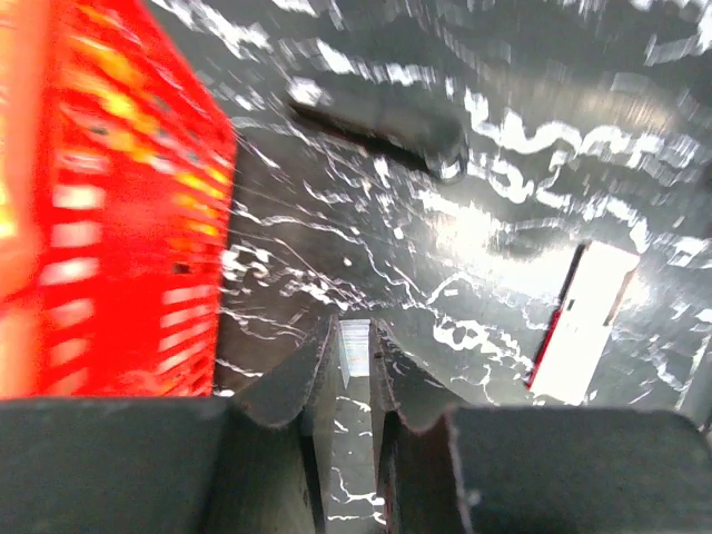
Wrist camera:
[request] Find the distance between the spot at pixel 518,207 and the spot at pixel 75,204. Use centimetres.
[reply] 30.4 centimetres
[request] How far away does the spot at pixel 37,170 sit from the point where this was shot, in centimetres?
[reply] 14.6 centimetres
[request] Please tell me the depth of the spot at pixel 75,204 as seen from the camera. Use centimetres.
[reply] 16.9 centimetres
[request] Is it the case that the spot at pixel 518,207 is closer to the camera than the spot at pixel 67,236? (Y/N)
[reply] N
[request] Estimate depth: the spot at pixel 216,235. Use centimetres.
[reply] 34.7 centimetres
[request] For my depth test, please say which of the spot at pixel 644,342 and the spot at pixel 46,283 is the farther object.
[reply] the spot at pixel 644,342
